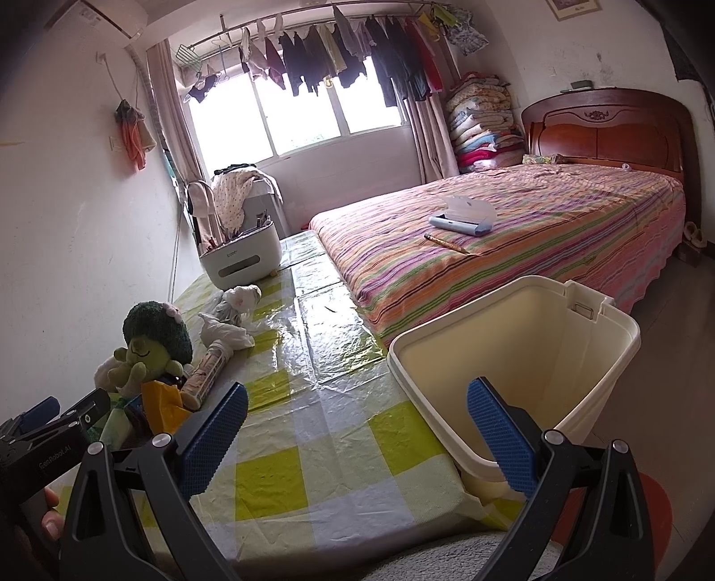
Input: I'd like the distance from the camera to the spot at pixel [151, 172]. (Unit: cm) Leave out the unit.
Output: 111.5
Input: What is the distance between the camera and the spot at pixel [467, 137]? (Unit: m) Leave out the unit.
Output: 2.249
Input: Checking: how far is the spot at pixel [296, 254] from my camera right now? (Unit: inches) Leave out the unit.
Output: 31.2
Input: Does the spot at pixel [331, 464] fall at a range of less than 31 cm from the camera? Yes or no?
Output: yes
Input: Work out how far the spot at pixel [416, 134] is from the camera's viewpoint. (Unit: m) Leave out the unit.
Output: 2.508
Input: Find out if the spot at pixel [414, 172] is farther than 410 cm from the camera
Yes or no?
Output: no
